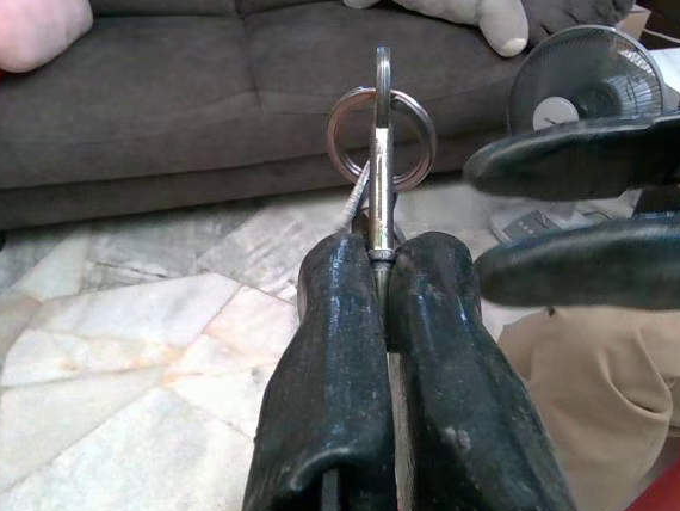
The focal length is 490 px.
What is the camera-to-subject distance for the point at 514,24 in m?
1.190

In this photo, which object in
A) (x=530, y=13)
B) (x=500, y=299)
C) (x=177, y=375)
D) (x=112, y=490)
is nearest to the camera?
(x=500, y=299)

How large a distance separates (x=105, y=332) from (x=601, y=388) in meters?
1.021

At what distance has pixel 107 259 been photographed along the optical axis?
126.1 cm

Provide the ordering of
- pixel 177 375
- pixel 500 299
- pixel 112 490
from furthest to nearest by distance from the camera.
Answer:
pixel 177 375 → pixel 112 490 → pixel 500 299

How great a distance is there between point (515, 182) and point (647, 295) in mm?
61

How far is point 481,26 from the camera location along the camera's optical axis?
1258mm

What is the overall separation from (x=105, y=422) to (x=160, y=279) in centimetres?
36.8

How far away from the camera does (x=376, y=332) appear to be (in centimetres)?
6.8

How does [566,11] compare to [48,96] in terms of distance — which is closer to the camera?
[48,96]

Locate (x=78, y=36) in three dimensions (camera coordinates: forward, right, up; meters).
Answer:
(1.181, -0.642, 0.537)

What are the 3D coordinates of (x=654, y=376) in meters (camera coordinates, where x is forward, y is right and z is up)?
(0.427, 0.278, -0.107)

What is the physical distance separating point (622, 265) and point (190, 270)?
1.189 m

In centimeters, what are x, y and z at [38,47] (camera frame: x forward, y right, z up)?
(104.6, -65.4, 45.2)

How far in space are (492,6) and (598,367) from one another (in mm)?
1078

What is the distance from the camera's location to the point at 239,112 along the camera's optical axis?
3.691 ft

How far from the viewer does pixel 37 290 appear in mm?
1192

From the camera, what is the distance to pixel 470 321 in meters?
0.069

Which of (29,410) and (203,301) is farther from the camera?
(203,301)

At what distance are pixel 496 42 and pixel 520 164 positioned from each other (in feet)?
3.963

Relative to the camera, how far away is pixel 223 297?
3.859ft

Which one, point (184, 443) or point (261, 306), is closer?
point (184, 443)

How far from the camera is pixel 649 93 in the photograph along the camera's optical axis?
0.833 m
